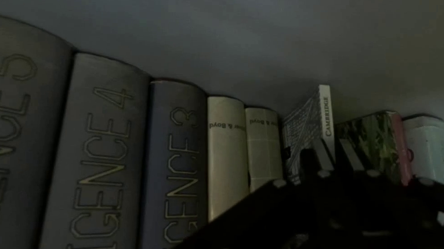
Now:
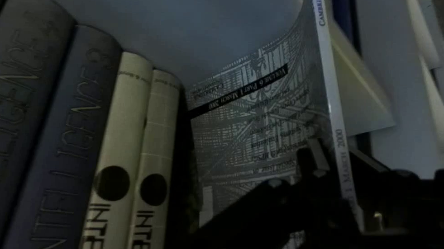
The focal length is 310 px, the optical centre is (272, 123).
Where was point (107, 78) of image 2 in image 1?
[198, 140]
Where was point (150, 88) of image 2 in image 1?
[246, 134]
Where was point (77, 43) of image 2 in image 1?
[157, 106]
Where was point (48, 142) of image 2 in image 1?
[149, 245]
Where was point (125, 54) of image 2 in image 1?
[210, 99]
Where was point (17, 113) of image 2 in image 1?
[110, 221]
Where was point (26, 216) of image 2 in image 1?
out of view
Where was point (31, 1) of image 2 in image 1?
[97, 71]
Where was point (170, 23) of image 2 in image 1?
[262, 57]
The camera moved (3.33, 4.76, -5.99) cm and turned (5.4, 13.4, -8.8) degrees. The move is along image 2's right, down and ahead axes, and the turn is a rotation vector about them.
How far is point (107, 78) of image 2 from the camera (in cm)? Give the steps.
Same point in image 1: (198, 140)
Lens distortion: small
Without the rotation = (198, 140) rotated by (-5.4, -13.4, 8.8) degrees = (110, 154)
Shift in y = 154 - 78 = 76 px
Pixels from centre = 154 - 123 = 31 px
Depth = (focal length · move down - pixels from centre · move ahead) / shift = (310 · 4.76 - 31 · (-5.99)) / 76 = (1475.6 - (-185.69)) / 76 = 1661.29 / 76 = 21.9 cm
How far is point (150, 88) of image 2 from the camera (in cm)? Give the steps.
Same point in image 1: (246, 134)
Lens distortion: small
Without the rotation = (246, 134) rotated by (-5.4, -13.4, 8.8) degrees = (166, 155)
Shift in y = 155 - 88 = 67 px
Pixels from centre = 155 - 123 = 32 px
Depth = (focal length · move down - pixels from centre · move ahead) / shift = (310 · 4.76 - 32 · (-5.99)) / 67 = (1475.6 - (-191.68)) / 67 = 1667.28 / 67 = 24.9 cm
